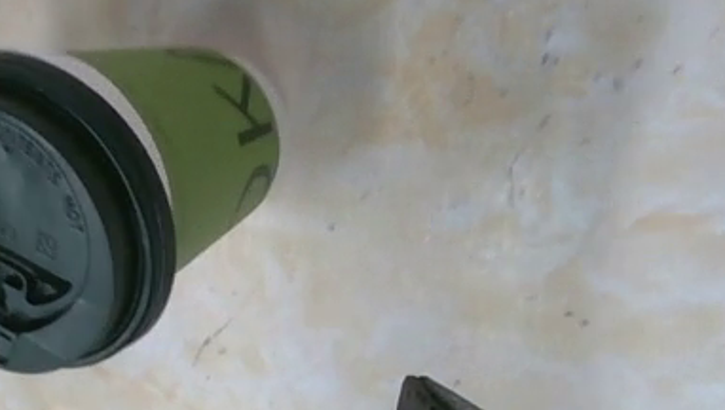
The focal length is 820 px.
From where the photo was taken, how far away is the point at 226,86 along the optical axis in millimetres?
265

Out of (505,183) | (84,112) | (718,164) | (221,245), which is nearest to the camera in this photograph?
(84,112)

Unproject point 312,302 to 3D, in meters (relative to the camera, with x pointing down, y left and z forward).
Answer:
(0.038, 0.020, 0.318)

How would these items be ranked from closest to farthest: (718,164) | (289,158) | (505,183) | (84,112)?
(84,112) < (718,164) < (505,183) < (289,158)

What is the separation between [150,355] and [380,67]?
167 millimetres

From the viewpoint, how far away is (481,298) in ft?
0.961

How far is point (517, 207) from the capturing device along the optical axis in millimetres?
281

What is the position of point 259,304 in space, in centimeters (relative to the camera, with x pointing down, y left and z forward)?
(4.0, 4.2, 32.8)

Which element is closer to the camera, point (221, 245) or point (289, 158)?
point (289, 158)

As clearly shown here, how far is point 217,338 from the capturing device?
0.340 metres

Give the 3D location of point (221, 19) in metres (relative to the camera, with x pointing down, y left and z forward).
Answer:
(-0.067, 0.052, 0.302)

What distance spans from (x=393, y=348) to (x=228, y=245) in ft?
0.250

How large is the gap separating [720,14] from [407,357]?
14.7 centimetres

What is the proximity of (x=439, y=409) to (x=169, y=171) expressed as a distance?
11.1 centimetres

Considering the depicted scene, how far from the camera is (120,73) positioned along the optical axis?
0.217m

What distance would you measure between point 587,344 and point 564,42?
9.7 centimetres

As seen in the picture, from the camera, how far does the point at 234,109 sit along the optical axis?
0.262 meters

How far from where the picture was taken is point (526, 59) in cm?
26.9

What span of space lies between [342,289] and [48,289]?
13.2 cm

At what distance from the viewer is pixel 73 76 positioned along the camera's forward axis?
7.87 inches

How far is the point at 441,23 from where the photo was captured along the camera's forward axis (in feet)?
0.902

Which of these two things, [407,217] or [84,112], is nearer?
[84,112]

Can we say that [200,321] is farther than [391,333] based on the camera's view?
Yes
